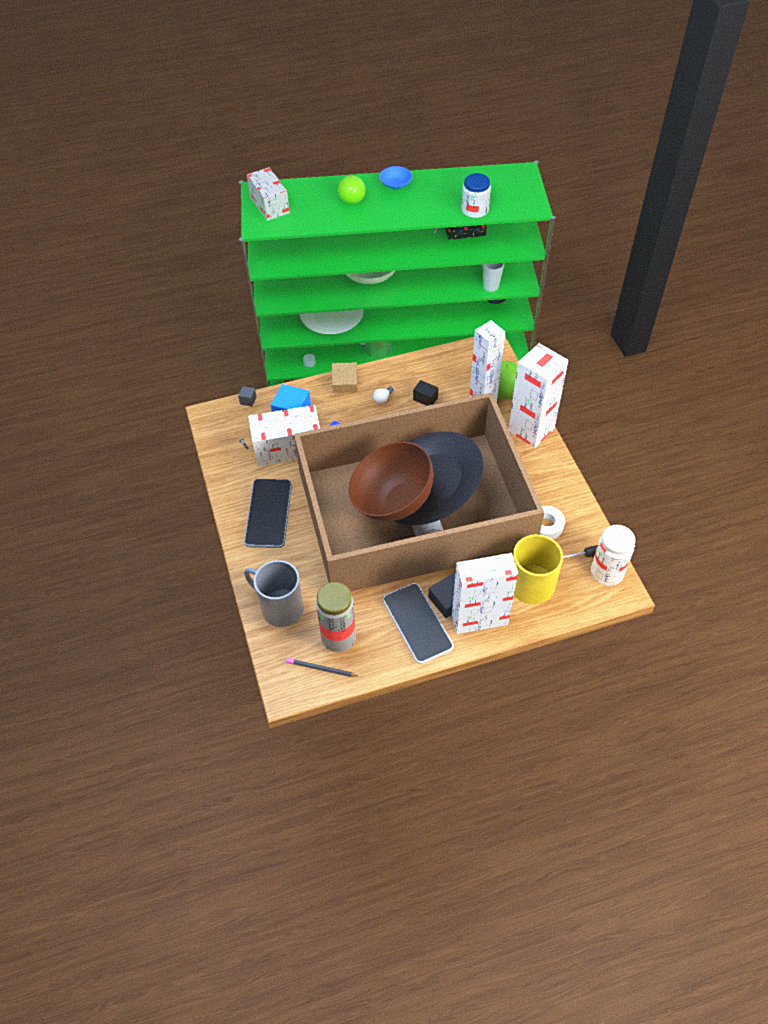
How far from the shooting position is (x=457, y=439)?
1816 millimetres

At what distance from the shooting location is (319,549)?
5.908 feet

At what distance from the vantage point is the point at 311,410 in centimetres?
189.5

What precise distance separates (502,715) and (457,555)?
93.6cm

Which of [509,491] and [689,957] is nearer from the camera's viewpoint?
[509,491]

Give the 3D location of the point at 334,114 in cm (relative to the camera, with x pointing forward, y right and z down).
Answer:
(415.5, -21.8, -175.3)

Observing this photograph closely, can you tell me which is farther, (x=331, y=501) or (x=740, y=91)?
(x=740, y=91)

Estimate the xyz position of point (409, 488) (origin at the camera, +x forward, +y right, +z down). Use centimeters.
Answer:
(178.6, 4.8, -4.5)

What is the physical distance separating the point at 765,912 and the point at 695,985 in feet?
0.819

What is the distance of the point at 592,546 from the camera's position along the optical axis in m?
1.772

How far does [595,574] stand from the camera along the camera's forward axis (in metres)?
1.736

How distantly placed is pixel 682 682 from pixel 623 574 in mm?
997

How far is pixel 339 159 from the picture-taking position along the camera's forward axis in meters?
3.966

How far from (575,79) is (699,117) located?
77.15 inches

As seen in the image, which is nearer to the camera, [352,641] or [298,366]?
[352,641]

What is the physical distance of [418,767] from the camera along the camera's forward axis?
245.2 centimetres

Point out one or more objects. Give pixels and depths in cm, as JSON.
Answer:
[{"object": "phone", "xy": [268, 513], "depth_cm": 184.1}]

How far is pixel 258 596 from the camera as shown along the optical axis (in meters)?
1.650
